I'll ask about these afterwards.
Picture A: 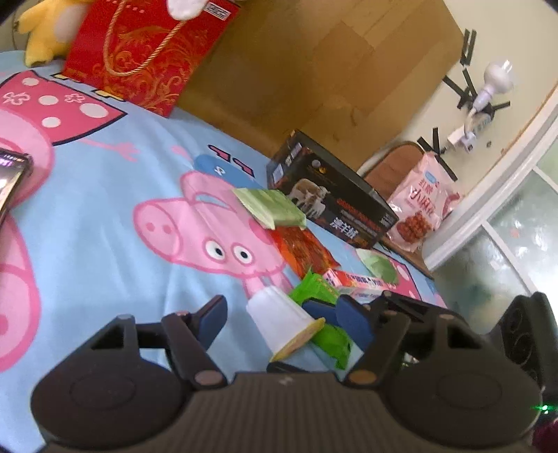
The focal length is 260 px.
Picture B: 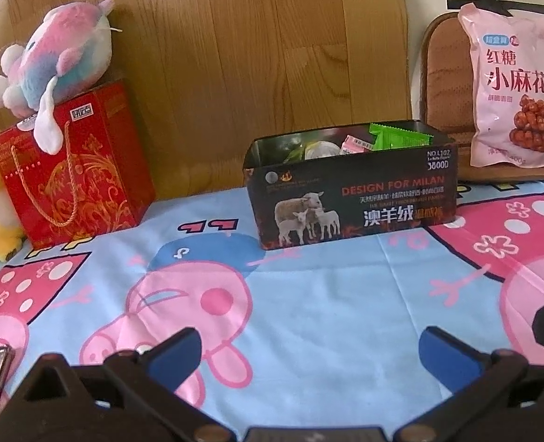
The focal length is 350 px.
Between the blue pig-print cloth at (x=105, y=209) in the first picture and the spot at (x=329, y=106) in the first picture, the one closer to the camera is the blue pig-print cloth at (x=105, y=209) in the first picture.
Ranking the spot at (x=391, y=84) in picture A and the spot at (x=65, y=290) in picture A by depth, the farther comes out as the spot at (x=391, y=84) in picture A.
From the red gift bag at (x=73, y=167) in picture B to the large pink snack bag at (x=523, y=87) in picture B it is 60.6 cm.
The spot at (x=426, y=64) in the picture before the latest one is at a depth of 39.6 cm.
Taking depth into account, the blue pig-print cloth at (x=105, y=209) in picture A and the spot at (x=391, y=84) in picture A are 52.7 cm apart.
